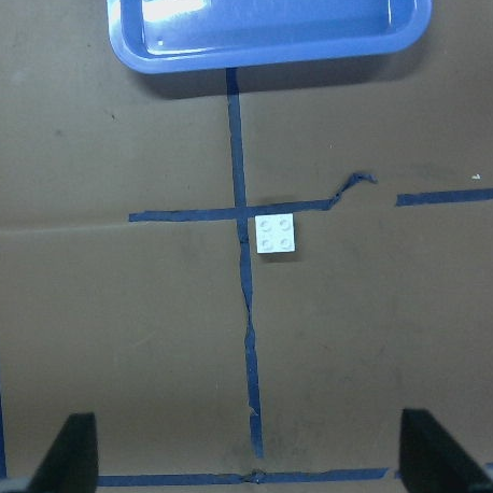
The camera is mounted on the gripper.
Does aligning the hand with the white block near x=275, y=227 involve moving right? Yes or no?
yes

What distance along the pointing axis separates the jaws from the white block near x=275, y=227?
The white block near x=275, y=227 is 27.2 centimetres ahead.

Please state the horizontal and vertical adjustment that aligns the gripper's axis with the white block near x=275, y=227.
Move 4.3 centimetres right and 4.1 centimetres up.

